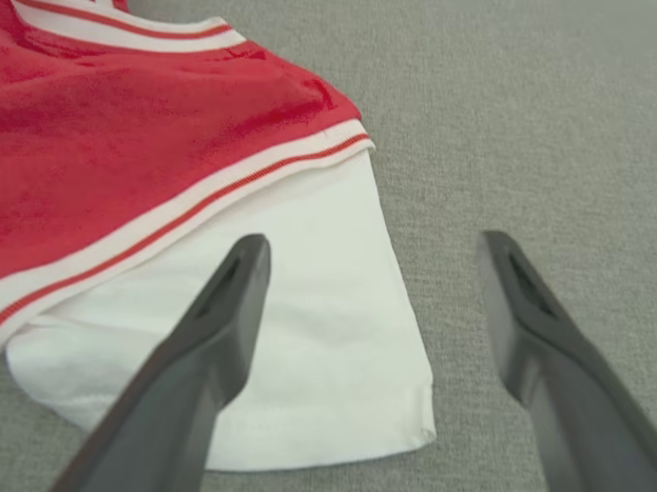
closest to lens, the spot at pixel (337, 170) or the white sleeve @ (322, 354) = white sleeve @ (322, 354)
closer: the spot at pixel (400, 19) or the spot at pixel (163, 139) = spot at pixel (163, 139)
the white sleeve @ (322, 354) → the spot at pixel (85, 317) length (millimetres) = 74
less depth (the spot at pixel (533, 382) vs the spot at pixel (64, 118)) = spot at pixel (533, 382)
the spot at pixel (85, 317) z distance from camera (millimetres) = 162
